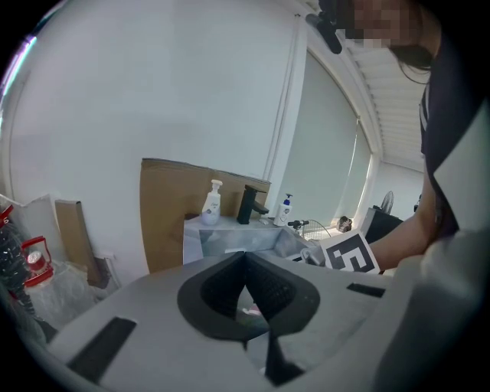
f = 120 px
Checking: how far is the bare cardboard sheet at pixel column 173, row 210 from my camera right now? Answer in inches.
17.8 inches
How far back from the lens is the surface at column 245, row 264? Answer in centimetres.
9.9 centimetres
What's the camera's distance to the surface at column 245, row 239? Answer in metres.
0.480 metres
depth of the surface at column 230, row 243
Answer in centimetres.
45.4 centimetres
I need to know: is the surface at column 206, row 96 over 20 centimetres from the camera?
Yes
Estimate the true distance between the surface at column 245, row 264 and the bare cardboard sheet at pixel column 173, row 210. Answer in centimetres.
47.0 centimetres
